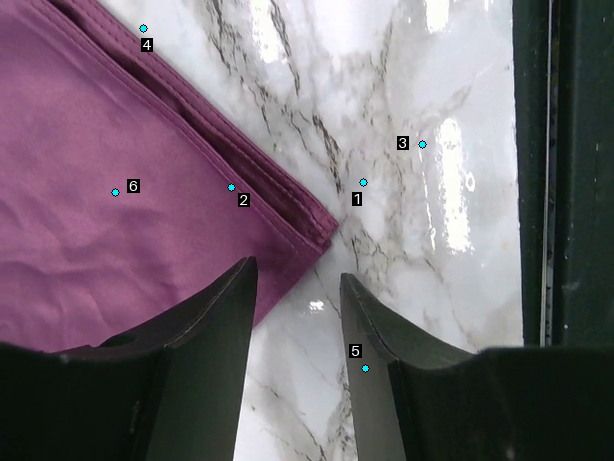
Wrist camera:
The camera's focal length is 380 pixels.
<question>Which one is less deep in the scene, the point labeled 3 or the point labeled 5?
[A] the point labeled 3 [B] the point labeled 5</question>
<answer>[B]</answer>
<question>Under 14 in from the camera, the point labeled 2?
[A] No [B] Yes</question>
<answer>[B]</answer>
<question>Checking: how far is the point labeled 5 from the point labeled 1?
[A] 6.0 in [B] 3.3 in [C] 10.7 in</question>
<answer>[B]</answer>
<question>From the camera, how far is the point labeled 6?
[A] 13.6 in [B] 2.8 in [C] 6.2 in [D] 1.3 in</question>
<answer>[C]</answer>
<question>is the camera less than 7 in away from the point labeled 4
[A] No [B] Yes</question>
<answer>[B]</answer>
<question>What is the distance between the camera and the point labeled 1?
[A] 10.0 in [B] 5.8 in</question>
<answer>[B]</answer>
